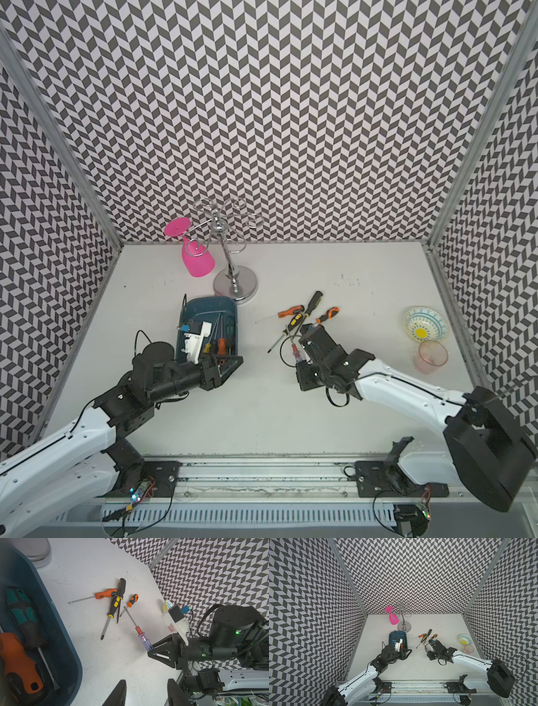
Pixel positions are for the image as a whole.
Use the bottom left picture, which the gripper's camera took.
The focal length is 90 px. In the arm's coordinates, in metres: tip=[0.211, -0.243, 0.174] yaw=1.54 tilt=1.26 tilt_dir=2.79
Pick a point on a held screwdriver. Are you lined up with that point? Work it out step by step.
Held screwdriver: at (143, 638)
Where the gripper would land, going straight down: (86, 692)
Error right in the picture ~ 0.094 m
Error up in the picture ~ 0.126 m
Picture right, in the arm's axes = (cos(yaw), sin(yaw)) = (cos(1.54), sin(1.54)) = (0.031, 1.000)
Picture up, in the arm's axes = (-sin(yaw), cos(yaw)) = (-1.000, 0.031)
Move = error right * picture right + error up * picture up = 0.094 * (0.031, 1.000) + 0.126 * (-1.000, 0.031) = (-0.123, 0.098) m
Target = tip + move = (0.211, -0.243) + (-0.123, 0.098) = (0.088, -0.145) m
Distance to move = sqrt((-0.123)**2 + 0.098**2) = 0.157 m
Lined up (within 0.02 m)? 0.157 >= 0.02, so no
